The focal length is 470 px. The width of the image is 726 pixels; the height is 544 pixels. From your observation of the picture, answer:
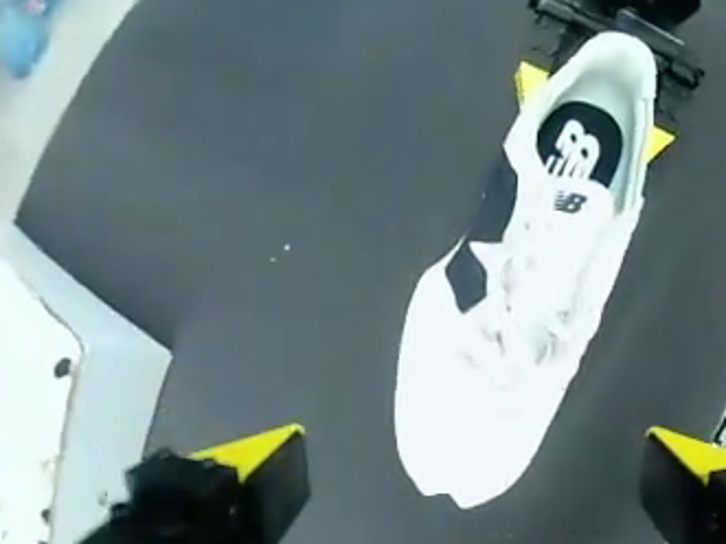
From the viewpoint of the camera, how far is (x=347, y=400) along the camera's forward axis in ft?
1.028

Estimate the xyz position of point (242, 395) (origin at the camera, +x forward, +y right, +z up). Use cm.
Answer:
(32.9, -9.3, -9.0)

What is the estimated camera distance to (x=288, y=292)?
13.20 inches

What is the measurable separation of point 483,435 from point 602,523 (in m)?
0.141

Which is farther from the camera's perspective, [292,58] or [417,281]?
[292,58]

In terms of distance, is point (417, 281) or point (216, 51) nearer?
point (417, 281)

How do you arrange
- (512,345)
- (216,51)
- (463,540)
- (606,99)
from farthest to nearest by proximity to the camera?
1. (216,51)
2. (463,540)
3. (606,99)
4. (512,345)

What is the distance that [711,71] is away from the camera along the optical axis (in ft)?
0.982

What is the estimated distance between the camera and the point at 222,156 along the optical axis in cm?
36.9

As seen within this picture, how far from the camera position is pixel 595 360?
0.930 feet

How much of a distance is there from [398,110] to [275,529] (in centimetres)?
31.6

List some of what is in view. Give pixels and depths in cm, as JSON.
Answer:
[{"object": "sneaker", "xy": [536, 264], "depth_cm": 22.0}]

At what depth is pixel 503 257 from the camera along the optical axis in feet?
0.748

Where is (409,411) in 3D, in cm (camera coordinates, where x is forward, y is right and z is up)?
(25.6, 2.5, -8.0)

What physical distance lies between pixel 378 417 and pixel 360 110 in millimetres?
231

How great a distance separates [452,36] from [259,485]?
36.9cm

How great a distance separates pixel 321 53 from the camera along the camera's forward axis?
37.0 centimetres

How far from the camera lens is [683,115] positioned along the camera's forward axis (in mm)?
298
